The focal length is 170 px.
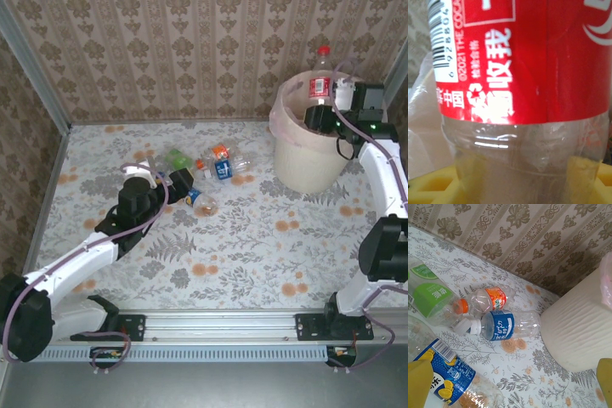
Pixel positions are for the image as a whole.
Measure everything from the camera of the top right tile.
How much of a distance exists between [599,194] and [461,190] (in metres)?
0.050

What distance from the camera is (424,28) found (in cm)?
42.6

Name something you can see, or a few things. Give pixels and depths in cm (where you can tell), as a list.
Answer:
- red label (526, 63): 5.2 cm
- pinkish bag (420, 128)

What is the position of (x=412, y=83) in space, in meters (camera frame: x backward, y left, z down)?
(-0.695, 0.392, -0.076)

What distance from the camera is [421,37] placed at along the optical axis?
1.494 feet

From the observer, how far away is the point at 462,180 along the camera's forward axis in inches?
2.58

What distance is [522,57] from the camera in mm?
51

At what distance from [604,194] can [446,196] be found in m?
0.054

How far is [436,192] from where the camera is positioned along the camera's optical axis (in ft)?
0.203

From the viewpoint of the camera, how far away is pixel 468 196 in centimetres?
6.2

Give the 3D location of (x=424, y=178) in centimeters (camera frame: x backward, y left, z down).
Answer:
(-7.1, 3.5, 3.2)

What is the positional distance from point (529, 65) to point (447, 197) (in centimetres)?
5.2

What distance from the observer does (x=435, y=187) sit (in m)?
0.071

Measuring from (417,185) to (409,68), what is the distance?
65.2 cm

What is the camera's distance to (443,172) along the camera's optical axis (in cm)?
7.5
